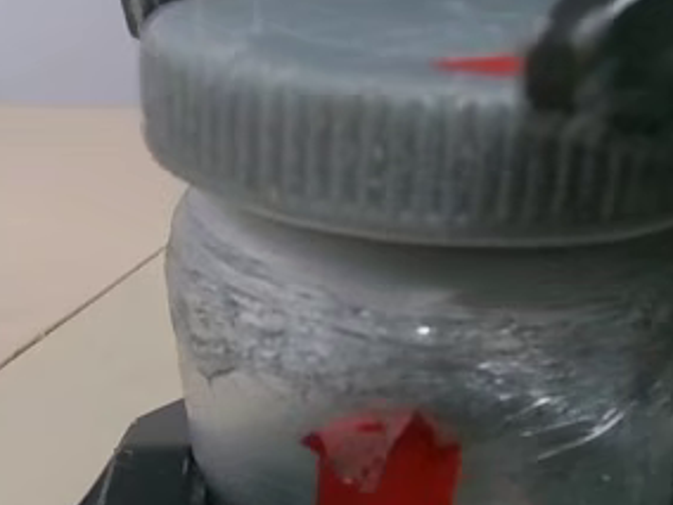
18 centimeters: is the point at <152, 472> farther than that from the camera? no
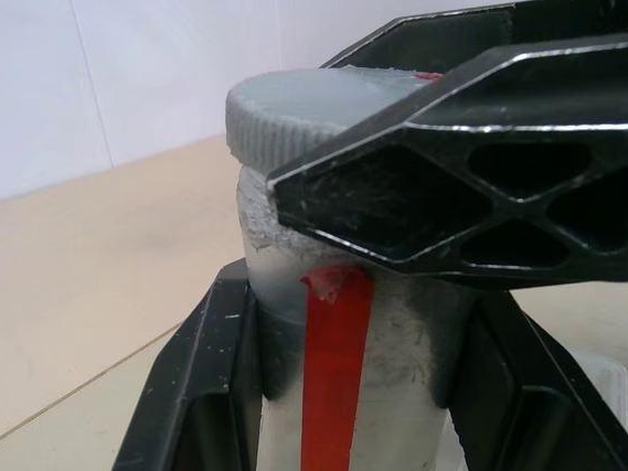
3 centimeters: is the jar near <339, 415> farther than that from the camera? yes
